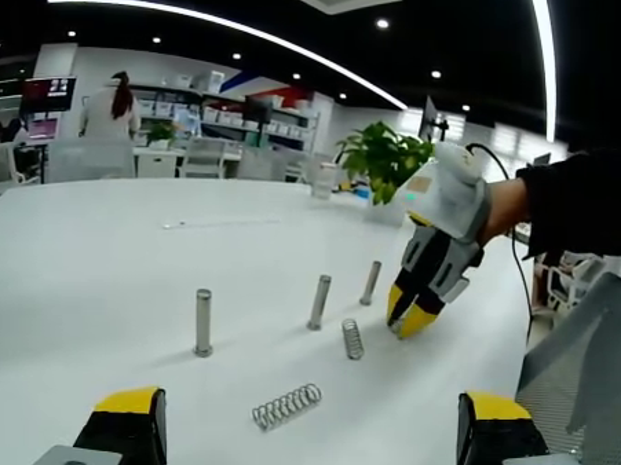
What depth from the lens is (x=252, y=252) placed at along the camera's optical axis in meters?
0.467

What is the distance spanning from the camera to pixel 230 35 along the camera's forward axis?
440.1 centimetres

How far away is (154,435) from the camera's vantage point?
64mm

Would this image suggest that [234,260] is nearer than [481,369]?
No

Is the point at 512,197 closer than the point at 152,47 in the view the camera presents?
Yes

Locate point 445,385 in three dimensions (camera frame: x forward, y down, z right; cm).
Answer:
(22.8, 14.4, 12.9)

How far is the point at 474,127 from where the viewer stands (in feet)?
16.030

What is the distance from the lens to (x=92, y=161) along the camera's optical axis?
0.963 metres

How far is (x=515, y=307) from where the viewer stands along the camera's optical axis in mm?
456

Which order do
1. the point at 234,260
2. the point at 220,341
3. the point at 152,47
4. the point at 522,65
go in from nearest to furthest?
the point at 220,341 → the point at 234,260 → the point at 522,65 → the point at 152,47

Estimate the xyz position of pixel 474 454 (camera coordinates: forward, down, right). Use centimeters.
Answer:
(5.5, 6.2, 4.7)

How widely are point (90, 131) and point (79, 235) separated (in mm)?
2189

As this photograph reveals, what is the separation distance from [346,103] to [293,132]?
5.052 ft

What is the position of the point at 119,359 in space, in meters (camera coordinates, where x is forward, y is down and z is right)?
(0.182, 0.098, -0.157)

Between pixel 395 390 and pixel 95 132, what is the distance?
8.605 feet

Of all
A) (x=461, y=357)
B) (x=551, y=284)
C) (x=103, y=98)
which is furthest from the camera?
(x=551, y=284)

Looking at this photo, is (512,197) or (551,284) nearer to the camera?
(512,197)

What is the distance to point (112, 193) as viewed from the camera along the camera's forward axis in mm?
685

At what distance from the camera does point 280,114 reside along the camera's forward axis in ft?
20.984

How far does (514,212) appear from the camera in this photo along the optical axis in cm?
24.7

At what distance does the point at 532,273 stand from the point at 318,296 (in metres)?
0.911

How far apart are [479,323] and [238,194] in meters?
0.797

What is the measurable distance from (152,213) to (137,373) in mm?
473
